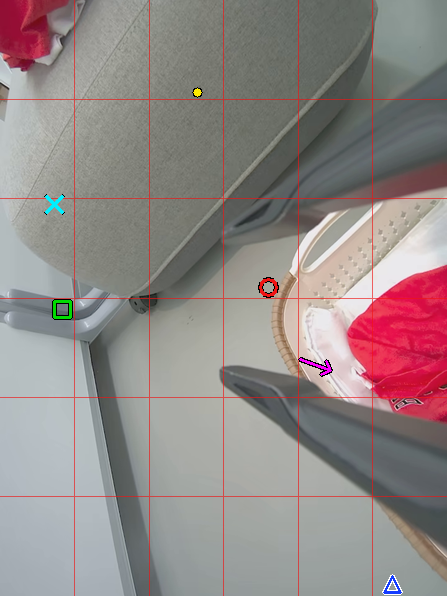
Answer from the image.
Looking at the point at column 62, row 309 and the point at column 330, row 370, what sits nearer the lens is the point at column 330, row 370.
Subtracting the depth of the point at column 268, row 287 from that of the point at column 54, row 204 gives -4.8 inches.
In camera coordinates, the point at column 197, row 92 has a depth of 13.7 inches.
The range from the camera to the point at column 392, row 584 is 11.7 inches.
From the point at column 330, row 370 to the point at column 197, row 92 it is 13.4 inches.
